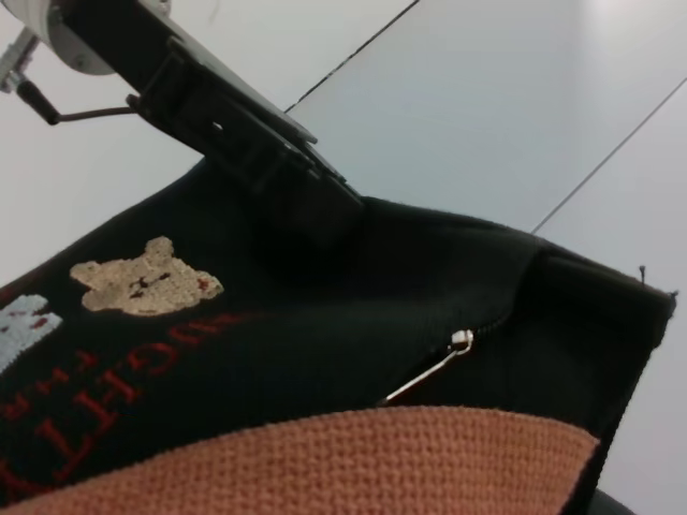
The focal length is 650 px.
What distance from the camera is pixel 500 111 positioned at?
765 millimetres

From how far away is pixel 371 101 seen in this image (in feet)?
2.70

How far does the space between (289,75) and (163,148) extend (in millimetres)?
184

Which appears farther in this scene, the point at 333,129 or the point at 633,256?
the point at 333,129

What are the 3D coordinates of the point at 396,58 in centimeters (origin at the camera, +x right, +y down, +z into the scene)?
(6.0, -26.3, 85.4)

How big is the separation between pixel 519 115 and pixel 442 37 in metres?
0.17

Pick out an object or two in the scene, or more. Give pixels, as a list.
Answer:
- zipper (430, 370)

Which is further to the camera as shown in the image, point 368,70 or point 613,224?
point 368,70

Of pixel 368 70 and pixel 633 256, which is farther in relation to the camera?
pixel 368 70

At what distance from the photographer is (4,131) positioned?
67.3 cm

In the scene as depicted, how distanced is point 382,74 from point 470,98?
127mm

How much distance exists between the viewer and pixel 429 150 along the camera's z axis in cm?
75.7

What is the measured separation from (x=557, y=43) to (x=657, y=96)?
0.14 meters

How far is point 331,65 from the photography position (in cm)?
86.1

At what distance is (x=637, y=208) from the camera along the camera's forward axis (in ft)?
2.16

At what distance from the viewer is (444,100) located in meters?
0.79

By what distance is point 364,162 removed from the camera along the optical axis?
771 mm

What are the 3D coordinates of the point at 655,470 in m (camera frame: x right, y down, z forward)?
(0.249, 0.173, 0.538)
